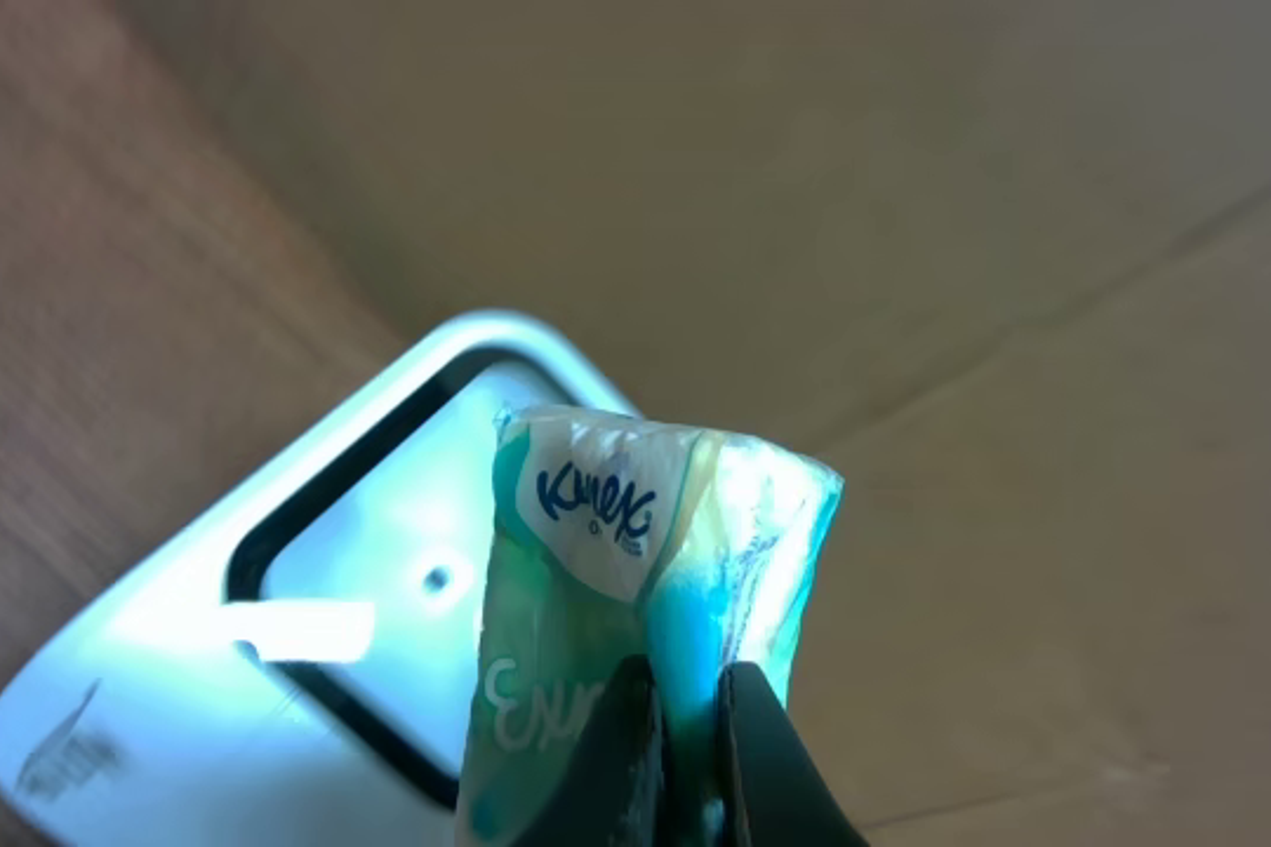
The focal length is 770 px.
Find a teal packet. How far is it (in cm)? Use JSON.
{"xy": [662, 518], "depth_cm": 8.8}
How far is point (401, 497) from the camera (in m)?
0.156
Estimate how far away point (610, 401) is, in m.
0.189
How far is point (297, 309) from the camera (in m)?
0.245
